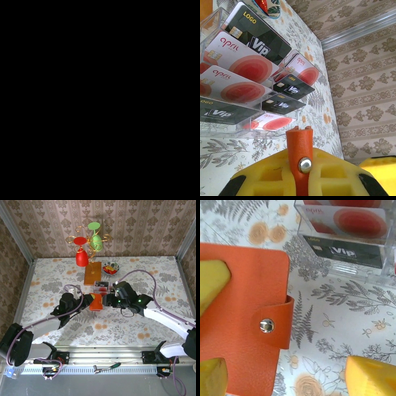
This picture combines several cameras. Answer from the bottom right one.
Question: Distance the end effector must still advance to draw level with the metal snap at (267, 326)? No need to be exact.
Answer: around 5 cm

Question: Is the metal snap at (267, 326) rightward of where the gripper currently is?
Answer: no

